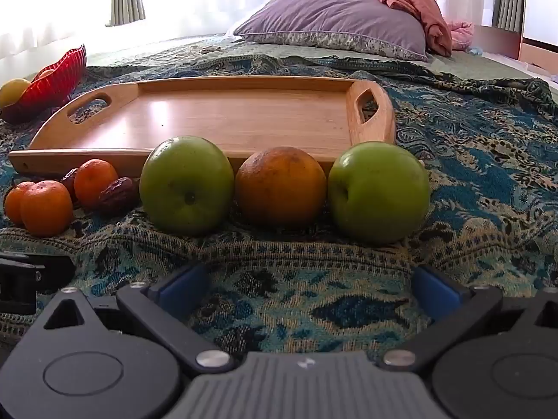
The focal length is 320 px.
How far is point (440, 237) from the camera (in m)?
0.161
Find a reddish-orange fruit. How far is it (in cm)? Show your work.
Pixel: (282, 185)
Endpoints: (235, 182), (326, 190)
Size in pixels = sqrt((326 - 235)**2 + (190 - 182)**2) = 91 px
True size ~ 4.9 cm
Depth = focal length * true size / size in pixels = 320 * 4.9 / 91 = 17.2 cm
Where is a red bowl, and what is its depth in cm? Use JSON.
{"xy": [50, 86], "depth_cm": 38.3}
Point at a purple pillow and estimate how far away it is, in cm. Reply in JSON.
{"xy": [338, 19], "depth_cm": 92.1}
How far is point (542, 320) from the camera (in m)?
0.066
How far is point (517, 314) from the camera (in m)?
0.070
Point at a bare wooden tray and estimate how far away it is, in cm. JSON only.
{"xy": [235, 118], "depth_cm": 32.0}
